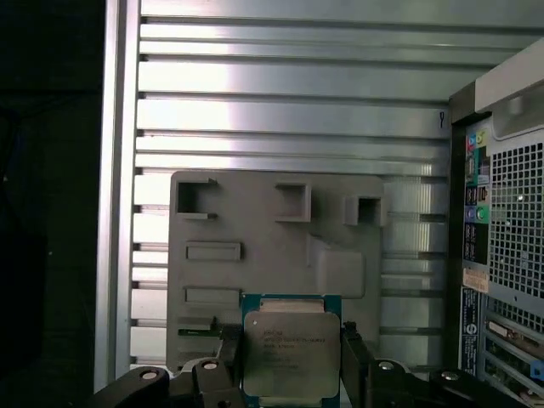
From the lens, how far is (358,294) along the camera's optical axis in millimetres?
205

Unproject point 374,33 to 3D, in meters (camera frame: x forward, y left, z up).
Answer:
(0.350, -0.109, 0.182)

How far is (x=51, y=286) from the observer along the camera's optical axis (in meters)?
1.185

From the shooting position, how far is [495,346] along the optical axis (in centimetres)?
29.1

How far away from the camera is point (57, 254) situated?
118.5 cm

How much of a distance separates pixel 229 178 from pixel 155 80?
5.12 inches

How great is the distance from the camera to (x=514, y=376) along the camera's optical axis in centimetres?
27.0

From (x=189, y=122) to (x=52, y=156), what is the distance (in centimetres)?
108.3

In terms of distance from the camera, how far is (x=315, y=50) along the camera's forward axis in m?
0.350

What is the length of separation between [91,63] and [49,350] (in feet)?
3.376

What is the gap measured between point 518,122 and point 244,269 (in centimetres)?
26.9

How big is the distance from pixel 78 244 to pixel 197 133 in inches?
41.22

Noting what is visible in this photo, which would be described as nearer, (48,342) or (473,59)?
(473,59)

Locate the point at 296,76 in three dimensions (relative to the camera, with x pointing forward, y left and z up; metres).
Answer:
(0.351, -0.027, 0.136)

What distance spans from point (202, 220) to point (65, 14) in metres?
1.266

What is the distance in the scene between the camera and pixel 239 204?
1.134 feet

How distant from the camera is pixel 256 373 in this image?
0.495ft

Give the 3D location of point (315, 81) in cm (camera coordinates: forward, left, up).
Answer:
(35.0, -4.7, 13.2)

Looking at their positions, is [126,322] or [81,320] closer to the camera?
[126,322]

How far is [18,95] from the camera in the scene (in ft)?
3.878

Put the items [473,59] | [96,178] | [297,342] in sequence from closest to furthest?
[297,342] → [473,59] → [96,178]

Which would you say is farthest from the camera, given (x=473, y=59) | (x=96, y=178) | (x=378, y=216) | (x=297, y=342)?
(x=96, y=178)

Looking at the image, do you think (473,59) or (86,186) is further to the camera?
(86,186)
